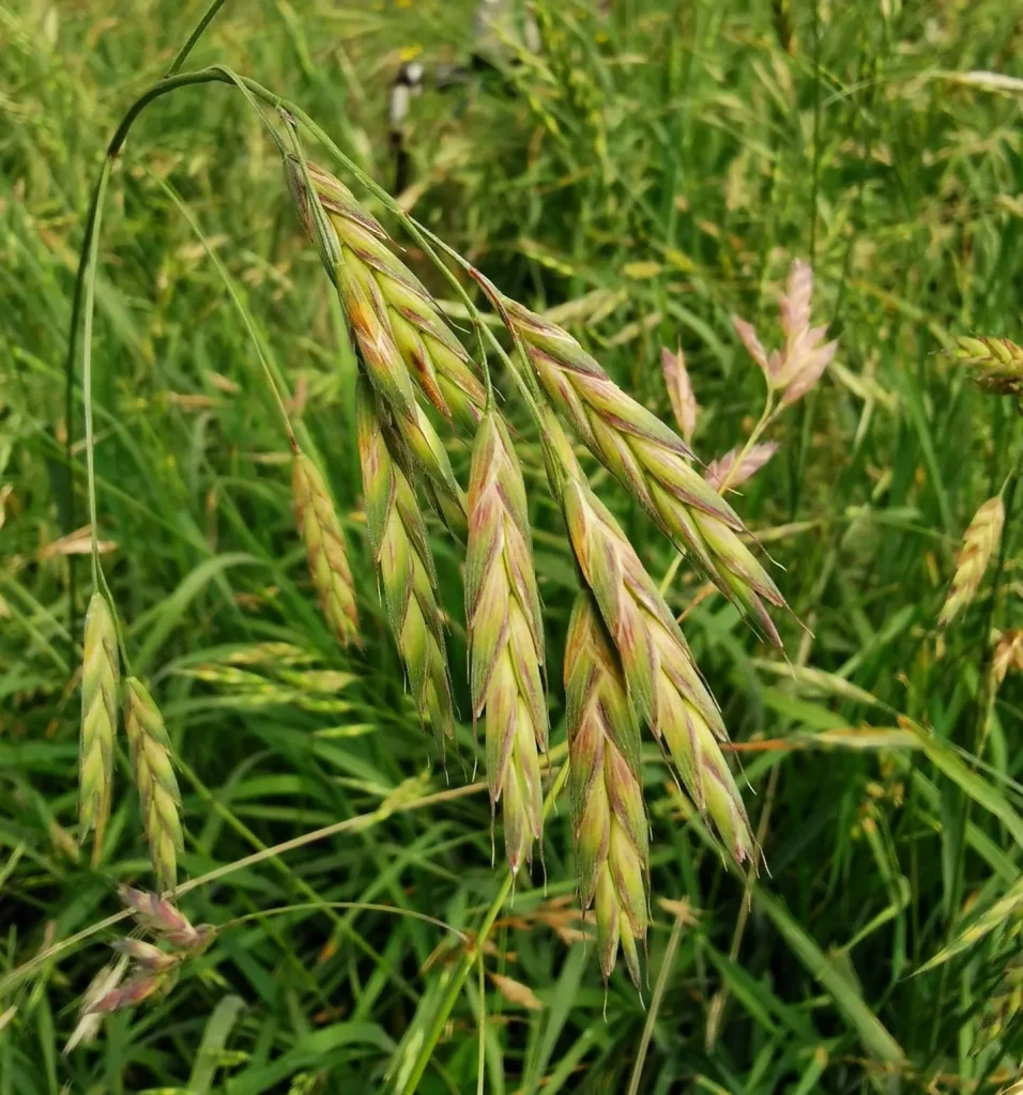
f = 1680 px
- Give your best guess for how wide the seed husk located at 505,637 is.
- 0.5 centimeters
- Length of the seed husk located at 505,637 (longest side)?
- 3.0 centimeters
